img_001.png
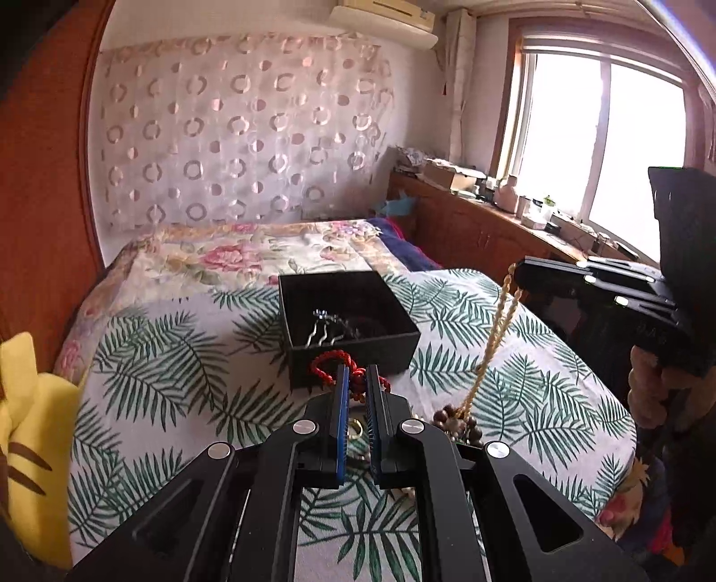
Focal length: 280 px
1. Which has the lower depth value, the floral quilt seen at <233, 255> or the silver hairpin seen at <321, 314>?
The silver hairpin
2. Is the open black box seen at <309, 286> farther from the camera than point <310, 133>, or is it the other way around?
Point <310, 133>
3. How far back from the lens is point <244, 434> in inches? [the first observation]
8.1 inches
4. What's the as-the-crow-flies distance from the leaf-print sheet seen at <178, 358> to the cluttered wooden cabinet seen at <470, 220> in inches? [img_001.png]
65.7 inches
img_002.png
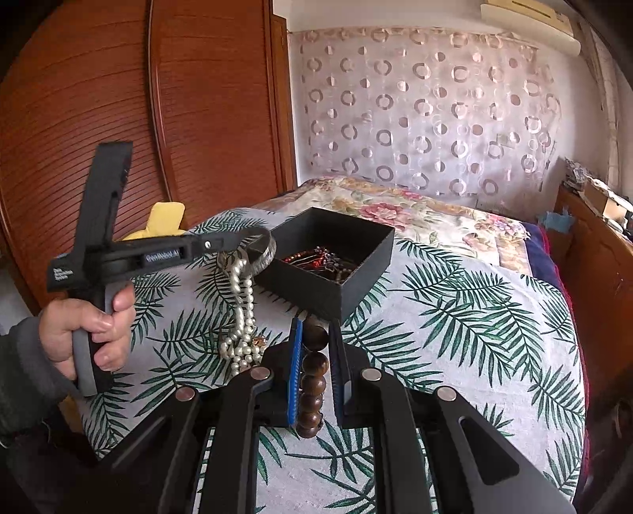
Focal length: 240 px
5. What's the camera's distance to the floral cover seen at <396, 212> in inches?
44.7 inches
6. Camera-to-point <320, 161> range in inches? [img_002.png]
86.8 inches
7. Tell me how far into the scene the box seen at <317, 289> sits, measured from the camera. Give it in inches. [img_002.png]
8.9 inches
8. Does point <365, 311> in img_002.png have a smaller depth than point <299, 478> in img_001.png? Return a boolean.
False
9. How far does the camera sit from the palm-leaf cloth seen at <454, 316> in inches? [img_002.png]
9.1 inches
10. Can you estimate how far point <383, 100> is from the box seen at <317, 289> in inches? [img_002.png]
79.8 inches
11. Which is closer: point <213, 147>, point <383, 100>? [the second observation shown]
Point <213, 147>
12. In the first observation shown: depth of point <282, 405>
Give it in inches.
9.4 inches
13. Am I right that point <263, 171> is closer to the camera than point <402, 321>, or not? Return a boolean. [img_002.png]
False
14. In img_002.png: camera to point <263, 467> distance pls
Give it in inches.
5.1 inches
